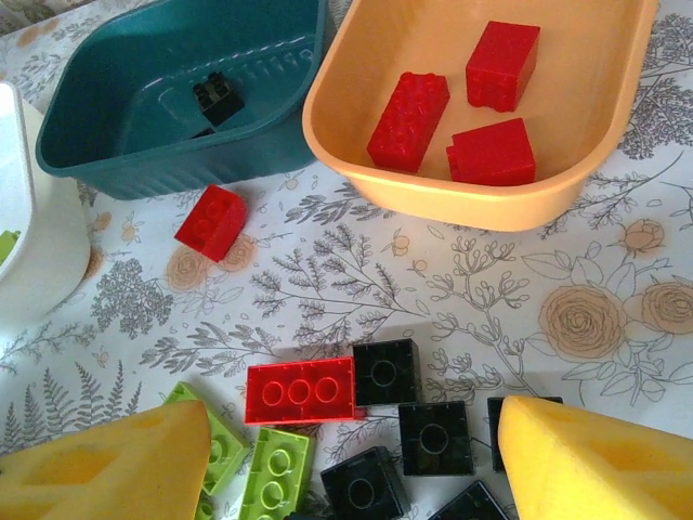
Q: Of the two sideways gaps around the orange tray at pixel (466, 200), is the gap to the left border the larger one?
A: yes
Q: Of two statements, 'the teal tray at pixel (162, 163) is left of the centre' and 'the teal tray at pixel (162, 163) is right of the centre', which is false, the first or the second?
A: the second
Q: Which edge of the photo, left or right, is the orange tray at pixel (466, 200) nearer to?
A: right
